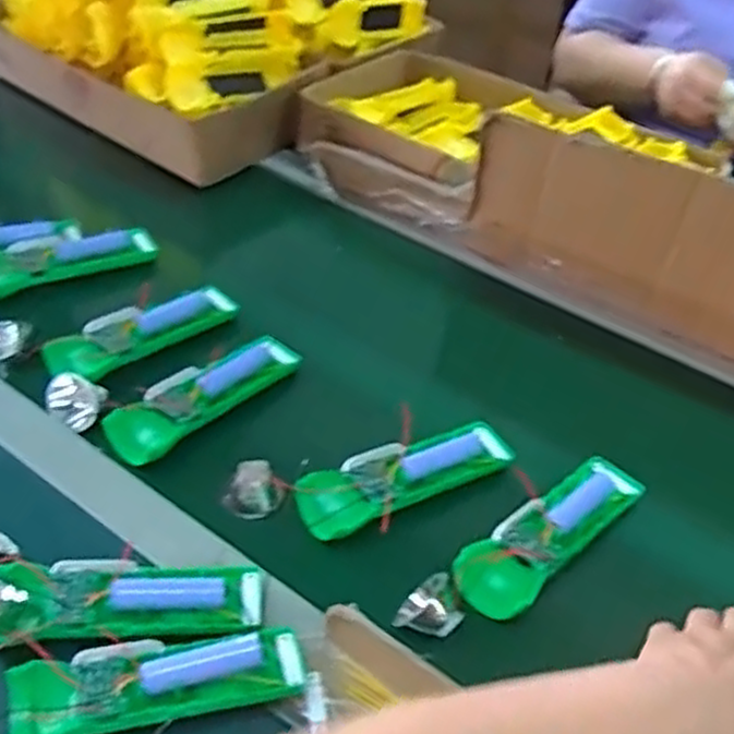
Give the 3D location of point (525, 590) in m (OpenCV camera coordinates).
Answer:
(0.102, 0.144, 0.521)

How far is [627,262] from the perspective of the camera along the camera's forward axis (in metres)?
0.74

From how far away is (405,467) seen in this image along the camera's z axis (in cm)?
58.3

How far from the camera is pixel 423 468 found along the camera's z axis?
589 mm

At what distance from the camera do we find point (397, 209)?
2.889 feet

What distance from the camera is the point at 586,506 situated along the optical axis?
1.885 ft

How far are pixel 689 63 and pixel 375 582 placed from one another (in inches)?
28.13

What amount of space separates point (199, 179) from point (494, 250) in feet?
1.10

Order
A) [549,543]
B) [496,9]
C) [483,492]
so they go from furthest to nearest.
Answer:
1. [496,9]
2. [483,492]
3. [549,543]

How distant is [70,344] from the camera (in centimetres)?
65.9

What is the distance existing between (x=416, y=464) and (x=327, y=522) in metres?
0.09

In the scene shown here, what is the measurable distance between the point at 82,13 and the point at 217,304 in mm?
433

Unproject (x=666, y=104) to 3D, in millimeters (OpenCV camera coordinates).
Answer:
(359, -315, 990)

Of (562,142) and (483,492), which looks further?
(562,142)

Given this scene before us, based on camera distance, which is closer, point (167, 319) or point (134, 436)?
point (134, 436)

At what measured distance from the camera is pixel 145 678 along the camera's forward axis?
0.44 metres

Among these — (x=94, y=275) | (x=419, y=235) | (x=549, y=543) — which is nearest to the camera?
(x=549, y=543)

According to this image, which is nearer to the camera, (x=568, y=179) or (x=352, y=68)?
(x=568, y=179)

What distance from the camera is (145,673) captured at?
445 mm

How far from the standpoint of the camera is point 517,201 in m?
0.76

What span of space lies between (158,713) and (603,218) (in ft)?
1.78

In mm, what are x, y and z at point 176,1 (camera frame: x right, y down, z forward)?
(-213, -408, 903)

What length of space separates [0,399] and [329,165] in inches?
18.07
